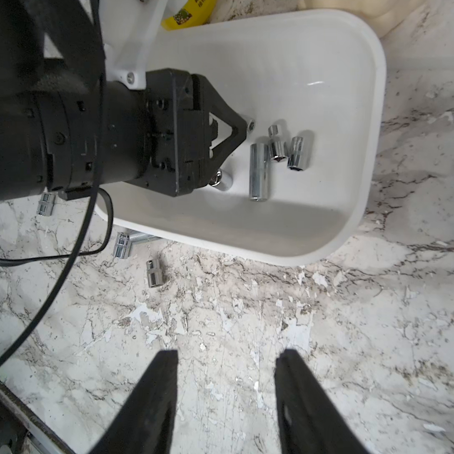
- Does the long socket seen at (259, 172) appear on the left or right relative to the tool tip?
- right
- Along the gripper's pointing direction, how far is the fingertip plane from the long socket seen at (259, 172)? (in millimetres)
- 174mm
